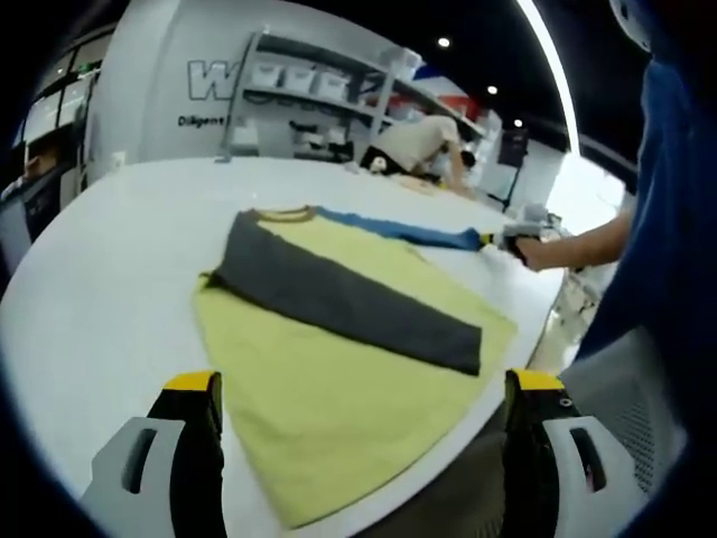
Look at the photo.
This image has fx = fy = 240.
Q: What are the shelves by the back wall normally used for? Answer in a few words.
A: Storing bins and other items
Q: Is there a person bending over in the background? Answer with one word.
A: Yes
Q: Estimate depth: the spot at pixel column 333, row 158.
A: 226.6 cm from the camera.
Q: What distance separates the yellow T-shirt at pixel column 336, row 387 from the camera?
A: The depth is 17.1 cm.
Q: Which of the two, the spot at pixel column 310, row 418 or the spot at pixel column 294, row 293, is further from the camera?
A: It would be the spot at pixel column 294, row 293.
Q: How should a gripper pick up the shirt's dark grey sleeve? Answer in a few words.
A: Pinch the cuff and lift gently
